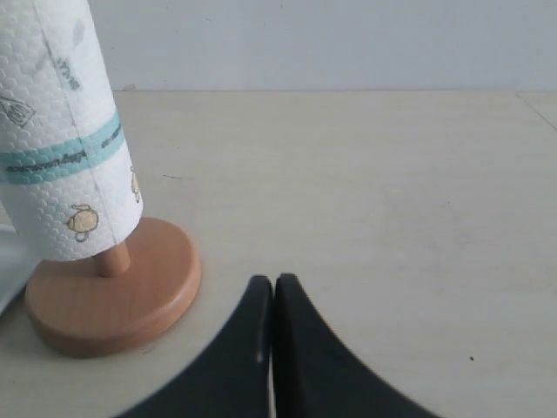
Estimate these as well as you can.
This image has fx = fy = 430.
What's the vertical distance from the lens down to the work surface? 263 mm
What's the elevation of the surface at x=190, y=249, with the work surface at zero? 19 mm
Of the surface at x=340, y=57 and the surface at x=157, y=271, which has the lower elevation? The surface at x=157, y=271
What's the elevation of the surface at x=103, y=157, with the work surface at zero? 143 mm
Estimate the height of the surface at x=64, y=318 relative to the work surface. 16 mm
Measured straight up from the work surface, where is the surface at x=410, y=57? 52 mm
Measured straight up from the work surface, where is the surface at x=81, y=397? 0 mm
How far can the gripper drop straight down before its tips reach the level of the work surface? 167 mm
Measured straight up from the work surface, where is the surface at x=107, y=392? 0 mm
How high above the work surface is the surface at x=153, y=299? 18 mm
